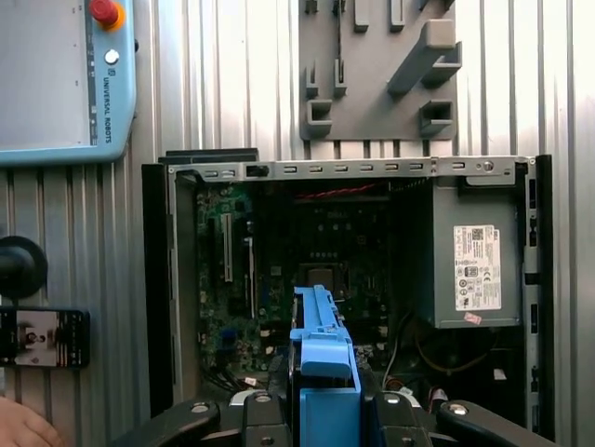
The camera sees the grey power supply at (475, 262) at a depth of thirty-three centimetres.
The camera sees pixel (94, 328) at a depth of forty-nine centimetres.
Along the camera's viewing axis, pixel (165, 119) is forty-nine centimetres out.
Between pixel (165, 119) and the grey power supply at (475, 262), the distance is forty-one centimetres.
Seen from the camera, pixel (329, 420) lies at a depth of twelve centimetres.
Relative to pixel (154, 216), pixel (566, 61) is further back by seventeen centimetres.
